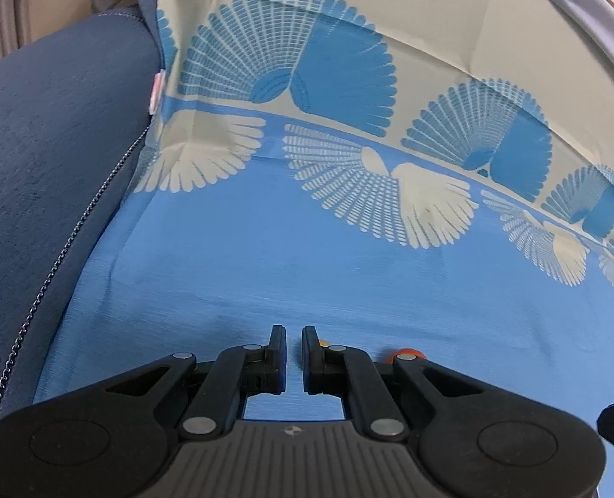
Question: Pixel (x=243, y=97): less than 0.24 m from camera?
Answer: no

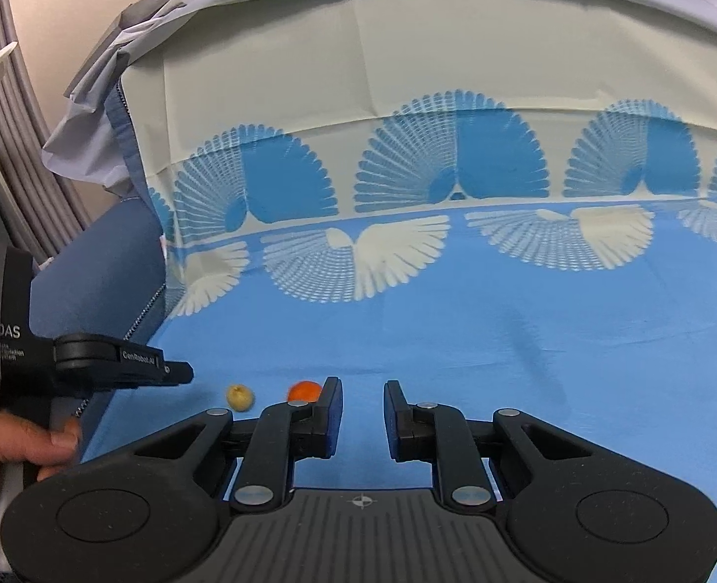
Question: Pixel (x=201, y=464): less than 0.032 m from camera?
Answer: no

